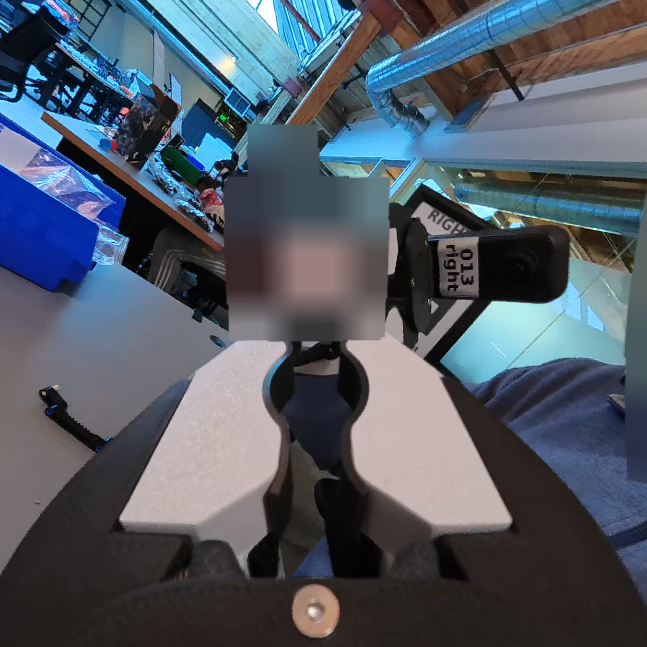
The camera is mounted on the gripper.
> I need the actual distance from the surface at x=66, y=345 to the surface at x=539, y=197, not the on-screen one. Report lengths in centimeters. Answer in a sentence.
In the real scene, the surface at x=66, y=345 and the surface at x=539, y=197 are separated by 399.9 centimeters, point to point.
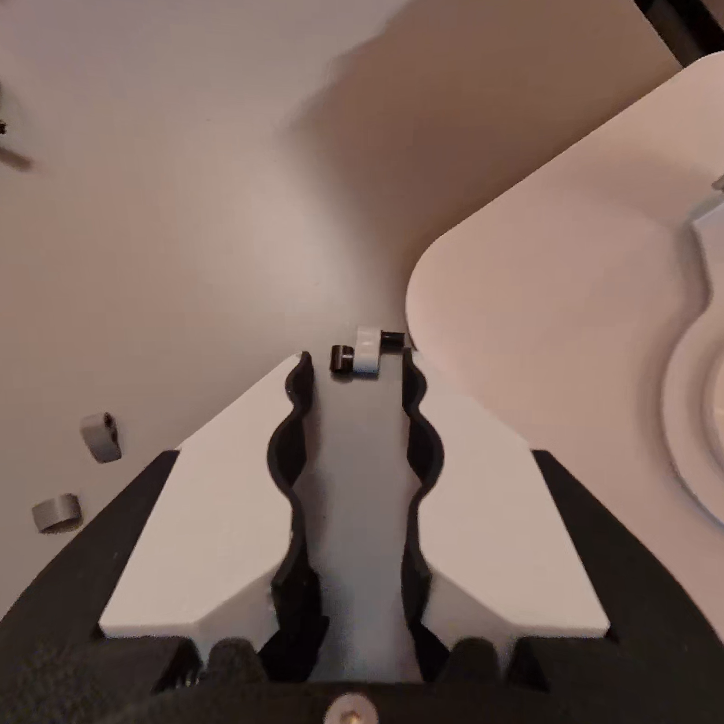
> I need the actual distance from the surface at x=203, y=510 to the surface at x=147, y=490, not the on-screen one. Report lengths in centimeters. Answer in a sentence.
In the real scene, the surface at x=203, y=510 and the surface at x=147, y=490 are separated by 1.2 centimeters, point to point.
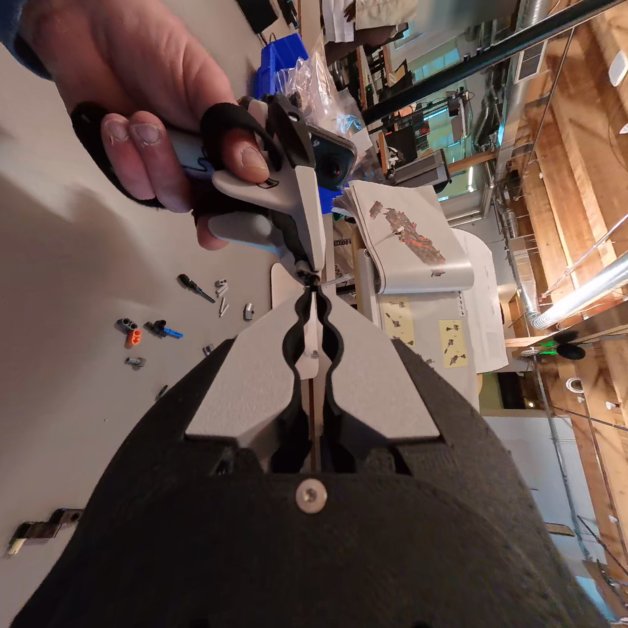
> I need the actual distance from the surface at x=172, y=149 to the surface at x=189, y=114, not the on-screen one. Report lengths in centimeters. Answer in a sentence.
In the real scene, the surface at x=172, y=149 and the surface at x=189, y=114 are separated by 2.4 centimeters, point to point.
